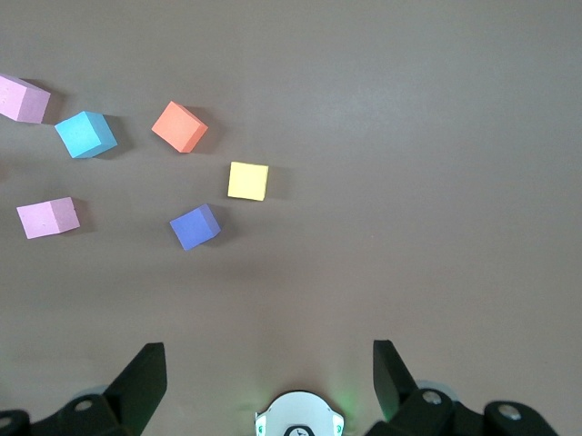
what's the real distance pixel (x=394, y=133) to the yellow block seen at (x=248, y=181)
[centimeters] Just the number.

28.1

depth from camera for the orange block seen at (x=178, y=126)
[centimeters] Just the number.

59.4

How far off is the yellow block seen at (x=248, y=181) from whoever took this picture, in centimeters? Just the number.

60.7

